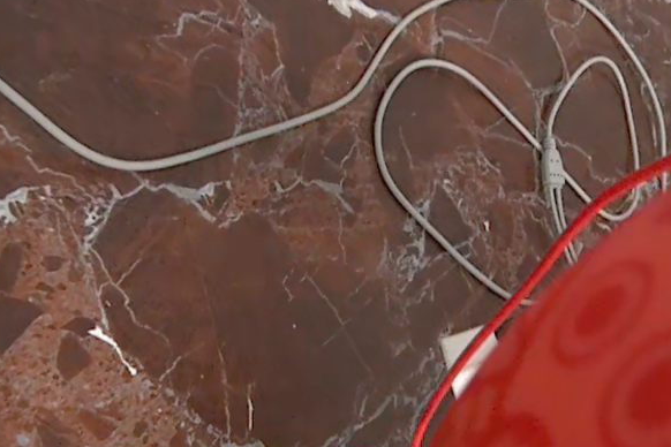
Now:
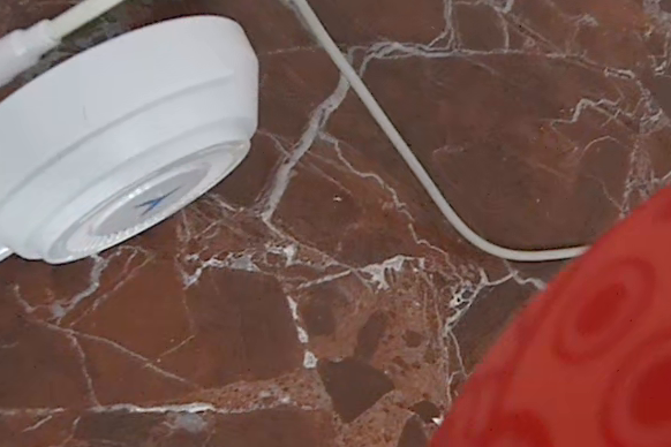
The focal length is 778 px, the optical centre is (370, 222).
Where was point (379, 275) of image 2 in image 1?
[4, 210]
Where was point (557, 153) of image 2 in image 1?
[167, 67]
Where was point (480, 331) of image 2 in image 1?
[120, 241]
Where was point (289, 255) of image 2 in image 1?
out of view
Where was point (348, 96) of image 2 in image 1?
out of view
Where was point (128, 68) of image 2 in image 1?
out of view
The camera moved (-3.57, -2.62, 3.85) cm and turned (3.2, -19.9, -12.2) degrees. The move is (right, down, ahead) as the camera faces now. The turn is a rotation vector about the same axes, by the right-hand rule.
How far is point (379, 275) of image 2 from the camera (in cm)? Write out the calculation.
Match in image 1: (4, 210)
Lens distortion: small
With the camera's turn undone = (4, 210) rotated by (-3.2, 19.9, 12.2) degrees = (302, 210)
Shift in x = 302 - 379 = -77 px
Pixels from centre = 302 - 370 = -68 px
Depth = (focal length × move right - pixels from centre × move ahead) / shift = (778 × (-3.57) - (-68) × 3.85) / (-77) = (-2777.46 - (-261.8)) / (-77) = -2515.66 / (-77) = 32.7 cm
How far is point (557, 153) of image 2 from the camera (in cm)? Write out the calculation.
Match in image 1: (167, 67)
Lens distortion: small, but non-square pixels can throw off triangulation
Depth by eye ≈ 36.6 cm
